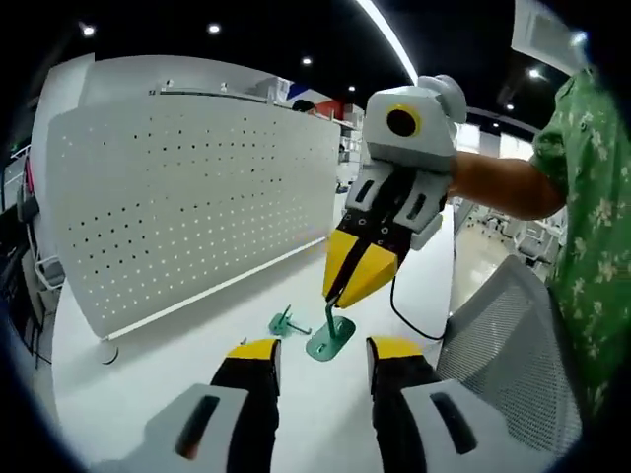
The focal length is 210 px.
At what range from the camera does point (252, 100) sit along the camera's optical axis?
2105 mm

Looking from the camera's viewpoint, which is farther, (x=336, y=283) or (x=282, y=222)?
(x=282, y=222)

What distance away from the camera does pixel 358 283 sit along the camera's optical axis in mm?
127

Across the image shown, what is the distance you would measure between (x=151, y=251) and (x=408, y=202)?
0.36m

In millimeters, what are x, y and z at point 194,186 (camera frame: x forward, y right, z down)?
(293, -211, -91)

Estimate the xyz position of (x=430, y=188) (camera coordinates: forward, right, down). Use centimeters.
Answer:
(14.2, 8.4, -4.1)

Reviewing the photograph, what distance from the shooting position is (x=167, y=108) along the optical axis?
20.0 centimetres

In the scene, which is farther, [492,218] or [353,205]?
[492,218]

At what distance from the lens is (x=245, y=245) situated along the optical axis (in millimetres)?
427

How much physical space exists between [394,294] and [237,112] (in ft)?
1.59

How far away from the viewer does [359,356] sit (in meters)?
0.27

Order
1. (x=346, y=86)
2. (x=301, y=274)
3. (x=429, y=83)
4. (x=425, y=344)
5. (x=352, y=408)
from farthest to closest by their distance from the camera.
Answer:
(x=346, y=86) → (x=301, y=274) → (x=425, y=344) → (x=352, y=408) → (x=429, y=83)

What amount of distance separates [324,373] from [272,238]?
333 mm

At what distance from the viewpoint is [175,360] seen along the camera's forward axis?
212 millimetres

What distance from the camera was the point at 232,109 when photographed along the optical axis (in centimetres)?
29.5

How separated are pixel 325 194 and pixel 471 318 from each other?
1.669ft

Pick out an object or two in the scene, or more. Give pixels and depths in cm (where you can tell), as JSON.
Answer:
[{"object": "black cable", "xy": [395, 310]}, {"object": "white perforated mounting plate", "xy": [187, 207], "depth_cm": 29.4}, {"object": "green patterned shirt", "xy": [592, 227]}]

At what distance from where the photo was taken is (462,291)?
166.5 centimetres
